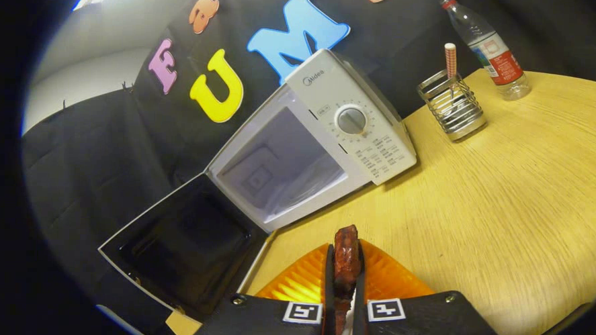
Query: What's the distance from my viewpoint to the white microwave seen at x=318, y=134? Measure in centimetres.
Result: 31.2
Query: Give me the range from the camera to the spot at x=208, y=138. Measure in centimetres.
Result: 97.2
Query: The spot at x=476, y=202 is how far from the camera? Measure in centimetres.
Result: 15.5
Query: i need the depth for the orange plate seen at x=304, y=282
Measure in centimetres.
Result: 9.5
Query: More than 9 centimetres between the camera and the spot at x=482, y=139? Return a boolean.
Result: true
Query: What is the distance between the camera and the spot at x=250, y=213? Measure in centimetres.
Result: 49.4
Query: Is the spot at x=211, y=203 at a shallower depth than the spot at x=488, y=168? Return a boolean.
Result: false
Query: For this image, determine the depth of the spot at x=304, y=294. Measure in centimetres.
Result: 8.5
